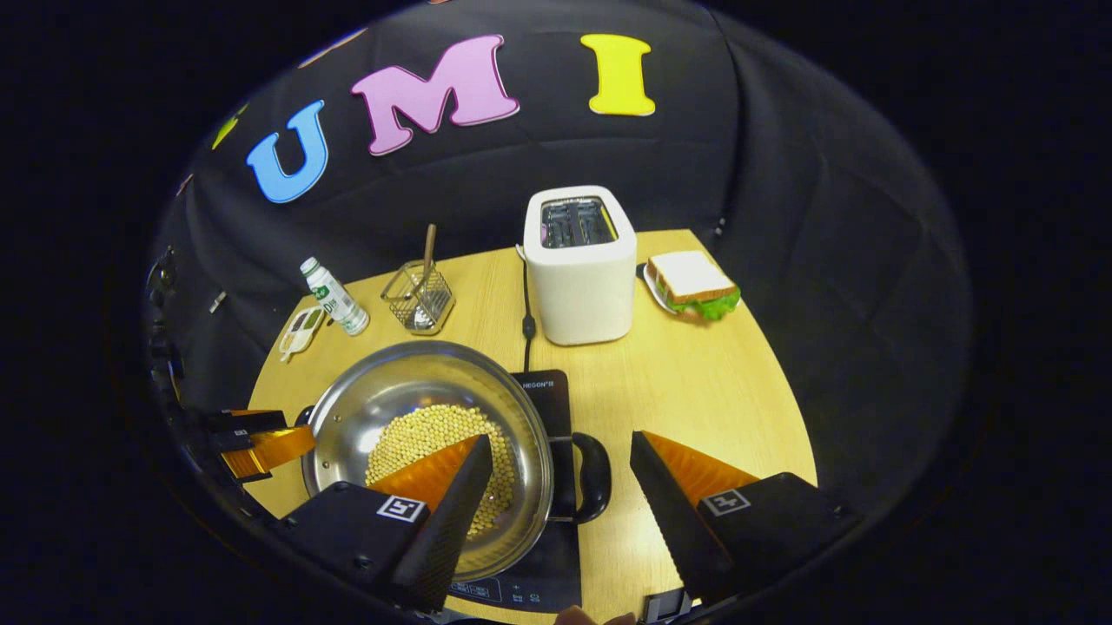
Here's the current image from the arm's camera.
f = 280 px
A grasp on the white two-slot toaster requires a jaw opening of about one hundred nine millimetres.
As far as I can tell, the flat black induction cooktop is two hundred ninety-four millimetres from the camera.
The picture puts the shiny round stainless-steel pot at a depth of two hundred forty millimetres.
